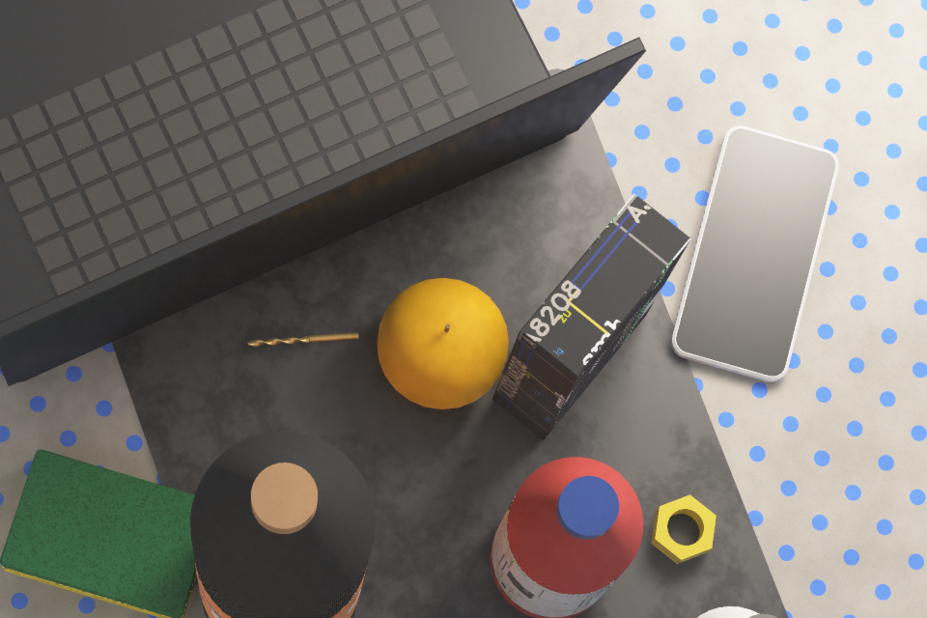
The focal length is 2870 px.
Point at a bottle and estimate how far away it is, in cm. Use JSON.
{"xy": [566, 538], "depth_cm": 143.8}
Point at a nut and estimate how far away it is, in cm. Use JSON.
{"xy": [697, 515], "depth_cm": 159.7}
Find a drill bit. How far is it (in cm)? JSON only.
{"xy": [307, 339], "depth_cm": 161.6}
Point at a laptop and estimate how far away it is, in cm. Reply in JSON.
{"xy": [237, 135], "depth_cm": 163.0}
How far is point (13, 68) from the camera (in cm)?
163.1
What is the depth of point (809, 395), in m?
1.633
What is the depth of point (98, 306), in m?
1.427
